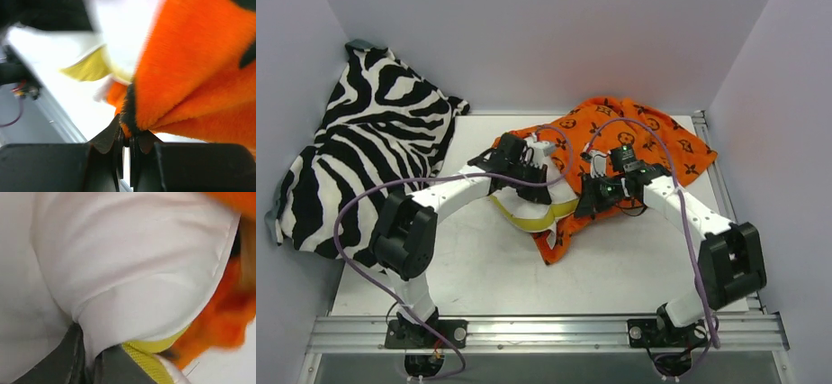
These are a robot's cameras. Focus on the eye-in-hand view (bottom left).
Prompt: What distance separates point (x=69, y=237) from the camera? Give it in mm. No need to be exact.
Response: Around 134 mm.

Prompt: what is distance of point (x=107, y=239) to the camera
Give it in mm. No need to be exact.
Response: The camera is 128 mm from point (x=107, y=239).

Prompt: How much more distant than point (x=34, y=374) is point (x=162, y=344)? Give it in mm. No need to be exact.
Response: Just about 50 mm.

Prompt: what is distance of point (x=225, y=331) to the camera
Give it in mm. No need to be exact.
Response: Depth: 187 mm.

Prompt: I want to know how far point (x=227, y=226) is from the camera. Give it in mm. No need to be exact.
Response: The depth is 151 mm.

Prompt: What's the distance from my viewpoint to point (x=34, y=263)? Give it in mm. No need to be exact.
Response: Roughly 154 mm.

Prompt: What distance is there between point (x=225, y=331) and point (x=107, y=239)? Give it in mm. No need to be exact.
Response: Approximately 95 mm.

